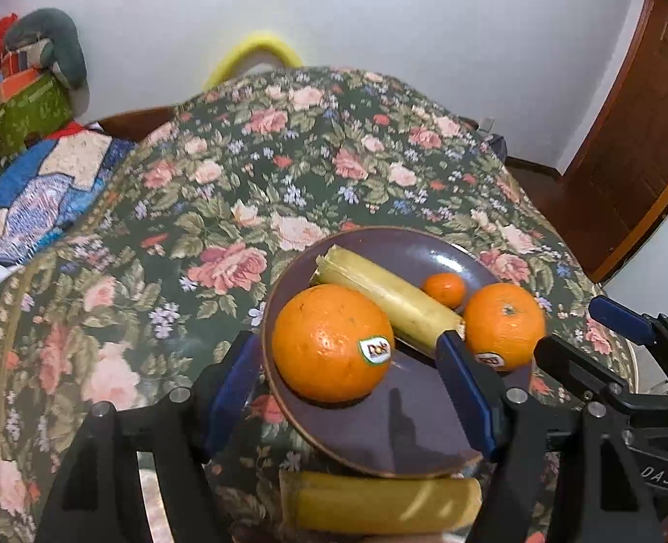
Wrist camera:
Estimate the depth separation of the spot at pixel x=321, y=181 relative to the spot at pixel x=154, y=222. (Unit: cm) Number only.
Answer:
5.3
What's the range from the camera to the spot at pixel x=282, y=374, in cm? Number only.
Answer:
15.3
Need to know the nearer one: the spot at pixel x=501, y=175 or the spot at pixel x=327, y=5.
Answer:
spot at pixel x=501, y=175
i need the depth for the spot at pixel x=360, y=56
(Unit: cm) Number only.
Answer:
107.5
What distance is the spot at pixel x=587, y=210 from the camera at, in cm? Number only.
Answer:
147.0
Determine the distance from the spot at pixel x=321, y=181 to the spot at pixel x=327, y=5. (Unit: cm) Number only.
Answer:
110.5
